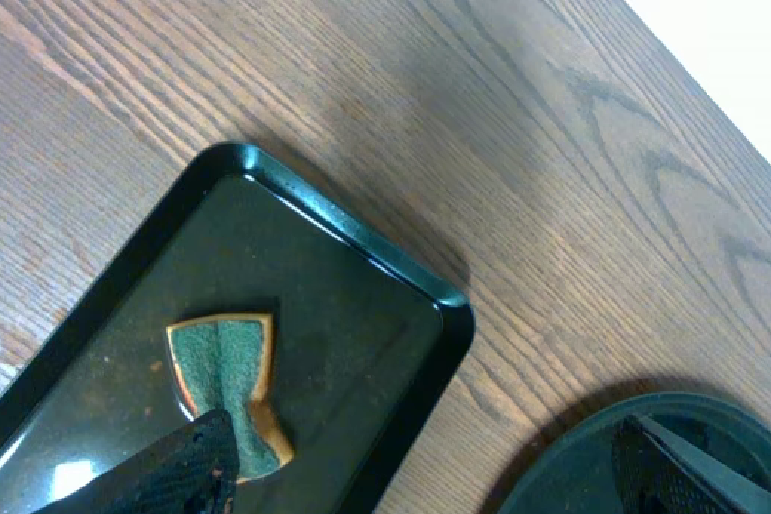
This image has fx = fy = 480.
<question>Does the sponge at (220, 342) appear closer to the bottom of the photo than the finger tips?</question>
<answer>no</answer>
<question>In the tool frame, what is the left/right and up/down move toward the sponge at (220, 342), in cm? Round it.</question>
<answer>left by 11 cm and down by 8 cm</answer>
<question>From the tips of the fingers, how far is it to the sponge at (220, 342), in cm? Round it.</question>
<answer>20 cm</answer>
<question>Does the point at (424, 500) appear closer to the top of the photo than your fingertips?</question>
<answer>no</answer>
